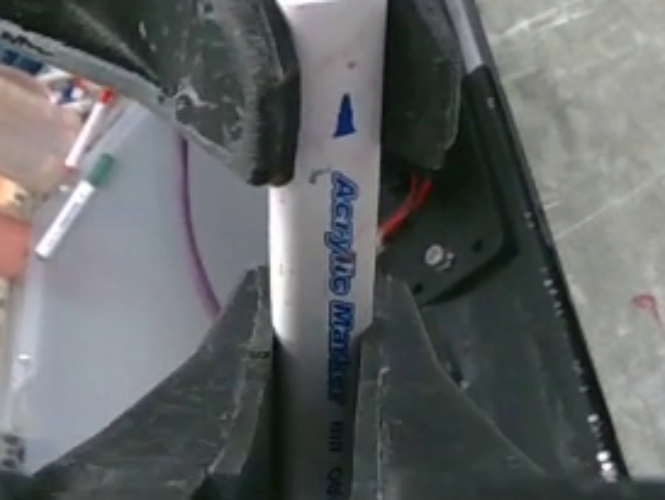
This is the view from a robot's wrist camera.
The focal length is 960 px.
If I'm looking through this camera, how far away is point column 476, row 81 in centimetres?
49.3 centimeters.

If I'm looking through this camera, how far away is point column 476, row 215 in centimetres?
45.3 centimeters.

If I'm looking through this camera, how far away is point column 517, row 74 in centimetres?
47.6 centimeters.

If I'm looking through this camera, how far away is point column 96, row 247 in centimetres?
81.3 centimeters.

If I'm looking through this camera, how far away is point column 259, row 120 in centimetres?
9.7 centimeters.

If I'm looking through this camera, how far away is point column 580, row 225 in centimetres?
41.3 centimeters.

